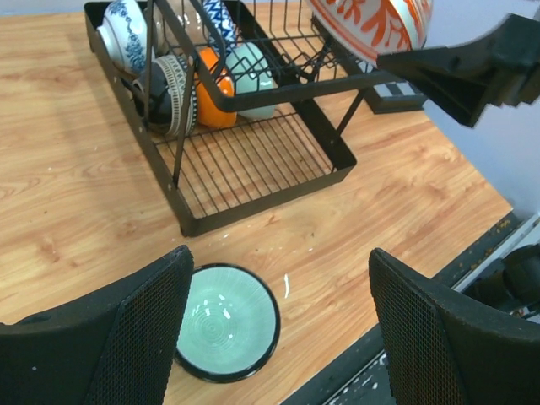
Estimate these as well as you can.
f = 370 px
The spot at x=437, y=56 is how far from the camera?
about 20.1 cm
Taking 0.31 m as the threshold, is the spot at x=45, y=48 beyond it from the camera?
yes
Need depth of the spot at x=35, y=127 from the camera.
about 50.2 cm
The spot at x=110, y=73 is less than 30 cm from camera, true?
no
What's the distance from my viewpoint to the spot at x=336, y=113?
about 72.5 cm
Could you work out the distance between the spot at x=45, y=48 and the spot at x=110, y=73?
about 13.1 cm
